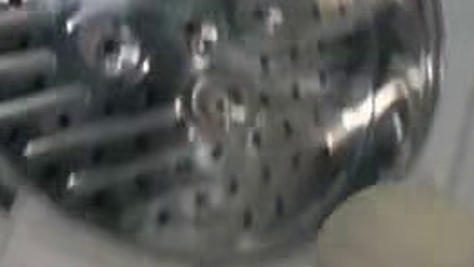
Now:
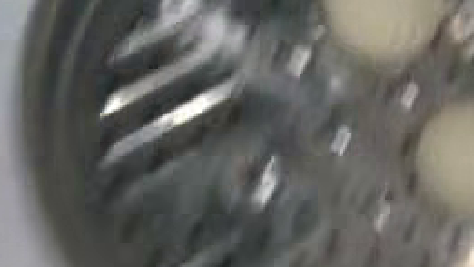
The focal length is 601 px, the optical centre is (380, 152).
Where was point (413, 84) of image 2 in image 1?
[276, 7]
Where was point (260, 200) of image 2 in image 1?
[118, 67]
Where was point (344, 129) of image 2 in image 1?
[208, 31]
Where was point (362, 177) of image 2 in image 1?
[218, 77]
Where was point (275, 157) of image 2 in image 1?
[137, 35]
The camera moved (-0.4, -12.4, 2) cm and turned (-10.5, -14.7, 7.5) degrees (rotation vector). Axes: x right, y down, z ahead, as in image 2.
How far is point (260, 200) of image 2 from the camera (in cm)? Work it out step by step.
In image 1: (118, 67)
Lens distortion: small
Without the rotation = (118, 67) rotated by (10.5, 14.7, -7.5) degrees = (265, -14)
Shift in y = -14 - 200 = -214 px
Pixels from centre = -14 - 152 = -166 px
Depth = (focal length * move down - pixels from centre * move ahead) / shift = (601 * (-12.4) - (-166) * 2) / (-214) = (-7452.4 - (-332)) / (-214) = -7120.4 / (-214) = 33.3 cm
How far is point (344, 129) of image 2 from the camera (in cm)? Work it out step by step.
In image 1: (208, 31)
Lens distortion: small
Without the rotation = (208, 31) rotated by (10.5, 14.7, -7.5) degrees = (341, -67)
Shift in y = -67 - 129 = -196 px
Pixels from centre = -67 - 152 = -219 px
Depth = (focal length * move down - pixels from centre * move ahead) / shift = (601 * (-12.4) - (-219) * 2) / (-196) = (-7452.4 - (-438)) / (-196) = -7014.4 / (-196) = 35.8 cm
